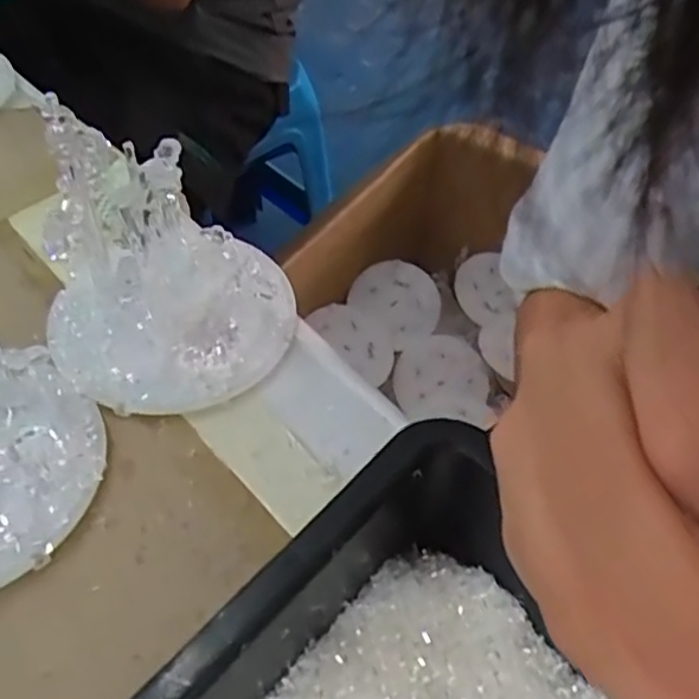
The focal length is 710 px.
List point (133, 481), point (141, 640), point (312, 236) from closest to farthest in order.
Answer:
point (141, 640), point (133, 481), point (312, 236)

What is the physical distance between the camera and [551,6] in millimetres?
2489

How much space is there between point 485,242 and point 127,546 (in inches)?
36.83

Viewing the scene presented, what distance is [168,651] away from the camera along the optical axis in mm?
291

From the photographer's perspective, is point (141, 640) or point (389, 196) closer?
point (141, 640)

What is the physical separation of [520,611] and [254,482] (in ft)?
0.434

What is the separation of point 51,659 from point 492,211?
99.4cm

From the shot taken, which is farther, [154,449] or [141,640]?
[154,449]

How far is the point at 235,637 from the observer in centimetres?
20.3

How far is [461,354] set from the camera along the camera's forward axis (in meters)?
0.978

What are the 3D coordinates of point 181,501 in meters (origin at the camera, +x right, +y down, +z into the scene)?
(-0.077, 0.070, 0.325)

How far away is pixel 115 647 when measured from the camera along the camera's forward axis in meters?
0.287

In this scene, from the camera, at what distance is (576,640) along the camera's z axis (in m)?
0.137

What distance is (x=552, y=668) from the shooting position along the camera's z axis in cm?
27.0

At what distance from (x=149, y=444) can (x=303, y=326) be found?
0.341 feet

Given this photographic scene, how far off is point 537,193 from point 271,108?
0.568 m

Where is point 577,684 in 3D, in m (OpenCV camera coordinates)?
(0.086, 0.126, 0.265)

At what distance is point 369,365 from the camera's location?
36.97 inches

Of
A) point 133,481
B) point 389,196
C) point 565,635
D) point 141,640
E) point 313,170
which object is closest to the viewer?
point 565,635

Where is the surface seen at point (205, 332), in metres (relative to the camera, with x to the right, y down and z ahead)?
(-0.075, -0.009, 0.366)

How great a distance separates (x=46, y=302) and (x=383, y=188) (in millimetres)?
593

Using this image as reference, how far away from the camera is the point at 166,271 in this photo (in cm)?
39.1

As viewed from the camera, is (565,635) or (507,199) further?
(507,199)
